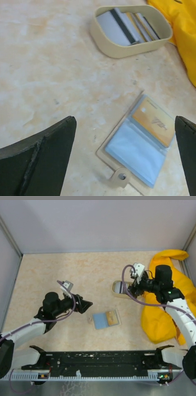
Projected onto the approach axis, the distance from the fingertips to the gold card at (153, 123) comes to 0.091 meters.
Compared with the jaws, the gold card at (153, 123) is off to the right.
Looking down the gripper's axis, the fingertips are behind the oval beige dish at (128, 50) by 0.211 meters.
